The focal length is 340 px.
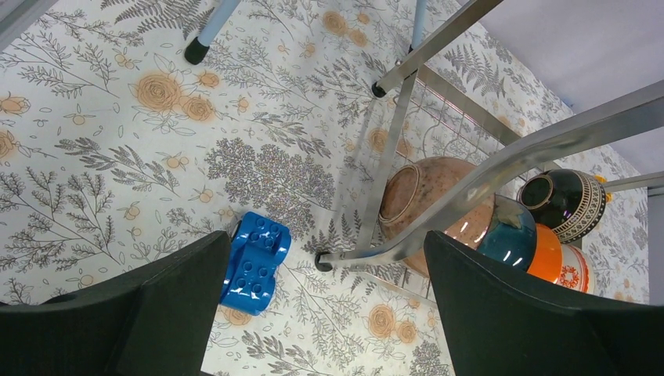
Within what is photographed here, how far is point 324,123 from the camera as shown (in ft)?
1.433

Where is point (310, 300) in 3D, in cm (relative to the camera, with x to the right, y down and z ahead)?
(-2.6, 12.2, 37.8)

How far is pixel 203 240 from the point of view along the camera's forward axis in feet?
0.413

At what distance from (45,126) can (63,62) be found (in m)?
0.067

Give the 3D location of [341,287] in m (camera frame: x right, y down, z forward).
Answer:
(0.009, 0.114, 0.398)

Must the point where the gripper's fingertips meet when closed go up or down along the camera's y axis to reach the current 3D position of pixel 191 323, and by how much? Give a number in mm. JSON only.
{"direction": "down", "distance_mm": 23}

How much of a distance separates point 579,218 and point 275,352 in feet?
1.353

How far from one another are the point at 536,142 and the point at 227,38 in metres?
0.358

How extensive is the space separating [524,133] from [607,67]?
0.683 ft

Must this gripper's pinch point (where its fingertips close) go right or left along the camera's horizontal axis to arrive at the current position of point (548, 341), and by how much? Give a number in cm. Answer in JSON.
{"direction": "right", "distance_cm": 4.5}

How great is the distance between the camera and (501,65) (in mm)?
652

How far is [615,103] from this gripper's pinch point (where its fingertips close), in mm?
146

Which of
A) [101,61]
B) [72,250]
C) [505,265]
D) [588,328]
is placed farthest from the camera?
[101,61]

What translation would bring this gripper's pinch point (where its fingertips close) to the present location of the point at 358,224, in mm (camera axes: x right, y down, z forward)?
(33, 23, 278)

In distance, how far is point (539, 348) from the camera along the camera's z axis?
0.225ft

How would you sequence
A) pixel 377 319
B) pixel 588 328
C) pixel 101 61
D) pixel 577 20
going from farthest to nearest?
pixel 577 20, pixel 377 319, pixel 101 61, pixel 588 328

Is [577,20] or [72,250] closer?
[72,250]

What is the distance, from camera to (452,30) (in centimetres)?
35.7

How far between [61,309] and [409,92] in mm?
413

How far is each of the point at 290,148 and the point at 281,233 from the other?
11.0cm

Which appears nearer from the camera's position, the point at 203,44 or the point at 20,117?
the point at 20,117

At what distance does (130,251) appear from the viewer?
310 mm

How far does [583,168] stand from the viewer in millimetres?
710

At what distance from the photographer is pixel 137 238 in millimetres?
315

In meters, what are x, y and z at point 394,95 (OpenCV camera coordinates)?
(0.091, -0.144, 0.504)

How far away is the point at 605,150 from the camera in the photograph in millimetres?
772

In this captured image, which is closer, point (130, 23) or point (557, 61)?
point (130, 23)
